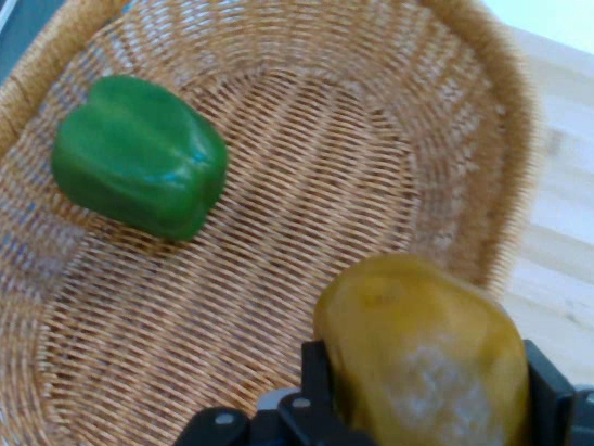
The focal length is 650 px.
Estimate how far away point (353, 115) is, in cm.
40.2
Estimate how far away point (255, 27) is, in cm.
41.3
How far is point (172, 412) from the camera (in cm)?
33.2
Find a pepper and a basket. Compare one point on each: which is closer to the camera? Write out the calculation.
Pepper: pixel (138, 157), depth: about 31.8 cm
Basket: pixel (376, 122), depth: about 40.0 cm
Depths: 31.8 < 40.0
Closer to the camera: pepper
